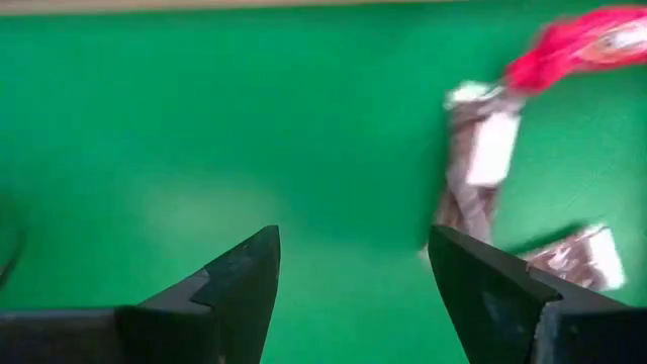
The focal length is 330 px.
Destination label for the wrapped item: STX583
[request] How far ahead, along the approach direction, is the red wrapper at (576, 46) from the gripper fingers? Reply in plain English.
[reply] Looks like 6.2 cm.
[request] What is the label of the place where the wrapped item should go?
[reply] STX583
[request] What's the left-right and up-down distance between where the gripper is pointing and the red wrapper at (576, 46)? Reply in plain English.
[reply] Correction is 10.0 cm to the right and 6.2 cm up.
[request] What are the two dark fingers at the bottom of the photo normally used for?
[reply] They are used for gripping and picking up objects.
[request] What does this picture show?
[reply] A blurry view of a green surface with a few shiny wrapped items on the right, one of them red, and the dark fingers of a gripper at the bottom.
